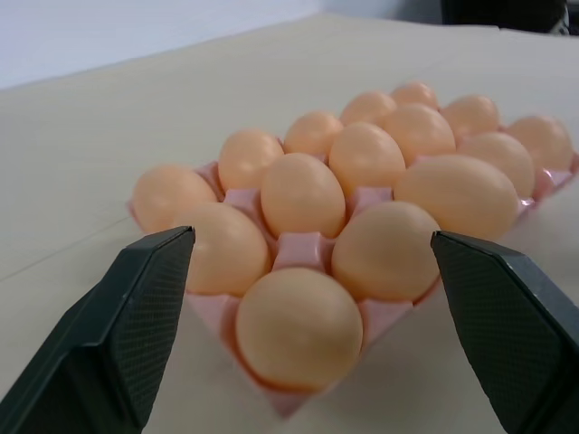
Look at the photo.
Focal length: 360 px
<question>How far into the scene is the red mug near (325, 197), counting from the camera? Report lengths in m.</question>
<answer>Not visible</answer>
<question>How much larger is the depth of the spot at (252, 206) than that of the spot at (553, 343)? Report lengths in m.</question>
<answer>About 0.106 m</answer>
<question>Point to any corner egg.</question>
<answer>(298, 327)</answer>
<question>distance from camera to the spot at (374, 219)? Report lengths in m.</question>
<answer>About 0.134 m</answer>
